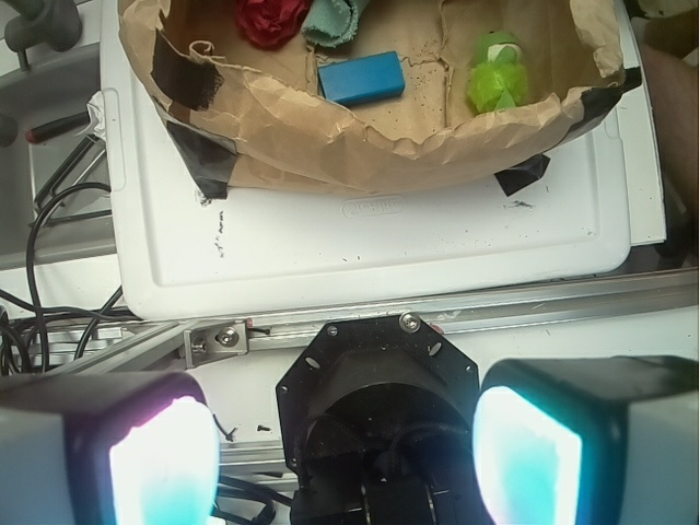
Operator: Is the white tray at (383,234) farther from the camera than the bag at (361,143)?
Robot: yes
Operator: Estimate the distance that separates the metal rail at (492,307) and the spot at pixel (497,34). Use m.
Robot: 0.20 m
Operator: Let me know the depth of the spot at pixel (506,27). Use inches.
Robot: 11 in
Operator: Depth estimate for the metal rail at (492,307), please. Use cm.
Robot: 28 cm
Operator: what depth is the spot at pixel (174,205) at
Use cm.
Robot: 29 cm
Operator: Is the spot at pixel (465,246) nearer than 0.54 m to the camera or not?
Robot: yes
